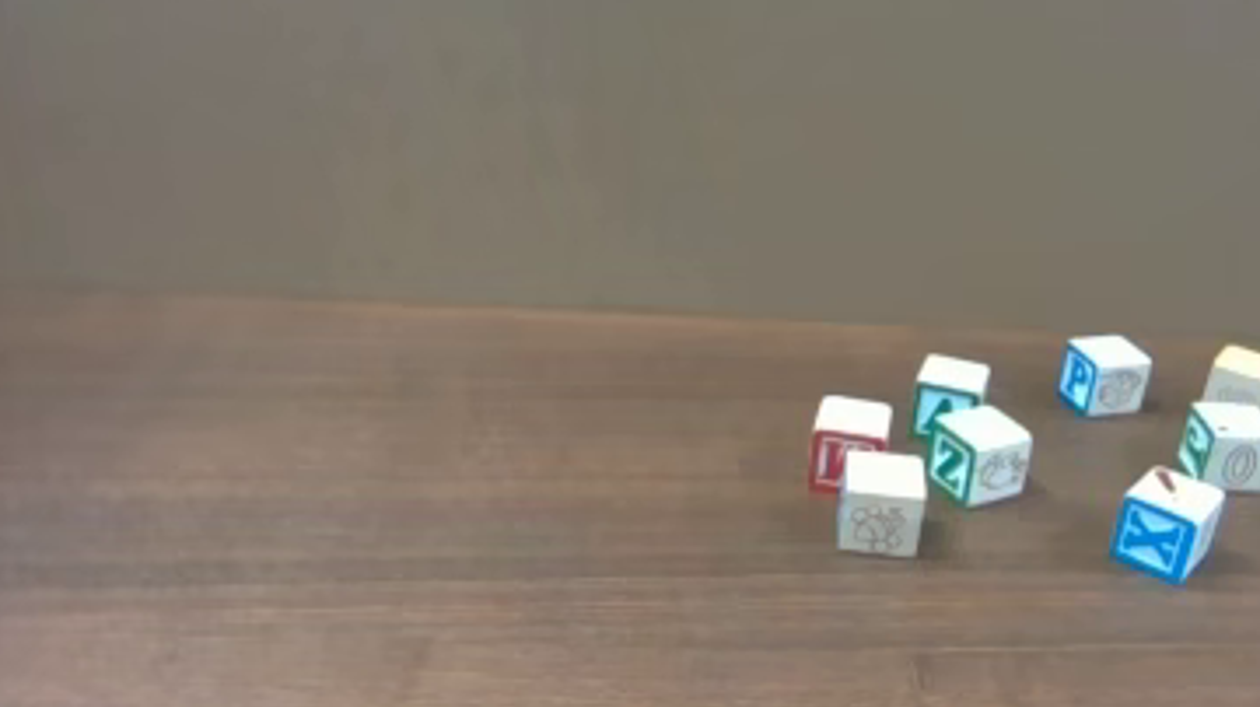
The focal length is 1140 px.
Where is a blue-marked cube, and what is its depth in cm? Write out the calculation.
Pixel: (1170, 512)
Endpoints: (1149, 571), (1184, 476)
Apparent size = sqrt((1184 - 1149)^2 + (571 - 476)^2) = 101 px
Actual size: about 3.9 cm
Depth = focal length * actual size / apparent size = 1140 * 3.9 / 101 = 44.0 cm
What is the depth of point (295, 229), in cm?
59.5
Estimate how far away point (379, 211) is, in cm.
59.2
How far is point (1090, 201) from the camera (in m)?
0.605
